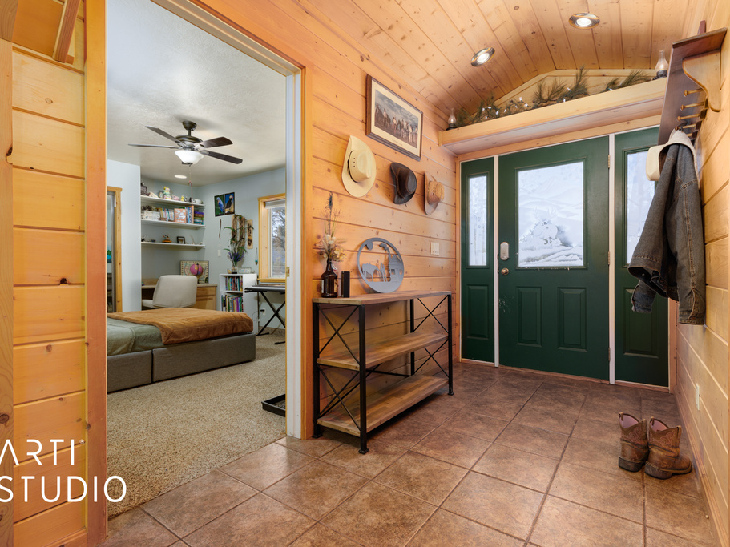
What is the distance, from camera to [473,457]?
191 cm

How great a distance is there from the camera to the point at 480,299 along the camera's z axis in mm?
3786

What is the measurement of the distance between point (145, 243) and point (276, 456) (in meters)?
5.38

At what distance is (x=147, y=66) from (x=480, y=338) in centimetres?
376

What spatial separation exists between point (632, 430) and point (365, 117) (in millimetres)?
2397

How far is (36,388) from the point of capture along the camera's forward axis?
1.24 meters

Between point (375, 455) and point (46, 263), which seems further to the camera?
point (375, 455)

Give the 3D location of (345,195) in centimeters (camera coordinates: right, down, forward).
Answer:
(-12, -50, 246)

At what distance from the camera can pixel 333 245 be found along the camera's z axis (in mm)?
2247

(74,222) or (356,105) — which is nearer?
(74,222)

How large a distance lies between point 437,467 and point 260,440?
1.01 metres

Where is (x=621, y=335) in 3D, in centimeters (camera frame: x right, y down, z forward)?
(215, 52, 310)

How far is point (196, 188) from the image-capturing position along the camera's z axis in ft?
23.5

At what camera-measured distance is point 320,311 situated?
89.7 inches

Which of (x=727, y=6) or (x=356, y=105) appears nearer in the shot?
(x=727, y=6)

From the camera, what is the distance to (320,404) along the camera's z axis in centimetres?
230

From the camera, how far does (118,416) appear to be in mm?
2608

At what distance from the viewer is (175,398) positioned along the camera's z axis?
2.97 metres

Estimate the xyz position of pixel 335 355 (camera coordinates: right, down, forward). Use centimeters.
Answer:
(-17, 49, 229)

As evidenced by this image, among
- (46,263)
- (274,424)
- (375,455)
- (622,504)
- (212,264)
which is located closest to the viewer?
(46,263)

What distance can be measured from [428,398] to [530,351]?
1283mm

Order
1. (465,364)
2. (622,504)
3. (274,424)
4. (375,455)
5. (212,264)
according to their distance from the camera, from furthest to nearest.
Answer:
(212,264), (465,364), (274,424), (375,455), (622,504)

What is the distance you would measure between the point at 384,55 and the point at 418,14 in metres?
0.34
